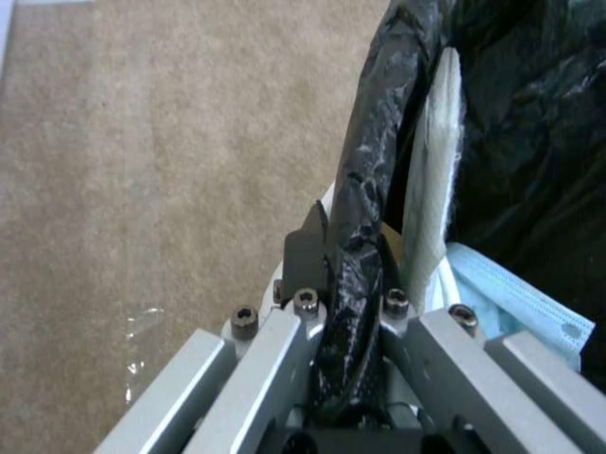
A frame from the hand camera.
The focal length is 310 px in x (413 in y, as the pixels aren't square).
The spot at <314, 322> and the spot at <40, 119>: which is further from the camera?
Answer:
The spot at <40, 119>
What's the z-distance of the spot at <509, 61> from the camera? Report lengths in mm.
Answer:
~158 millimeters
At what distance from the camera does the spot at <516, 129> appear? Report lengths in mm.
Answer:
~171 millimeters
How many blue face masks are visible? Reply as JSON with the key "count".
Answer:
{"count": 1}
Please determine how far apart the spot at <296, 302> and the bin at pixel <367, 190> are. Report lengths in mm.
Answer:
~39 millimeters
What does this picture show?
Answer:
A metal gripper is at the edge of a black plastic bag holding a blue face mask and a white pad-like item, above a tan carpet.
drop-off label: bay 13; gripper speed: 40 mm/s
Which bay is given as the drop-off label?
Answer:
The drop-off label is bay 13.
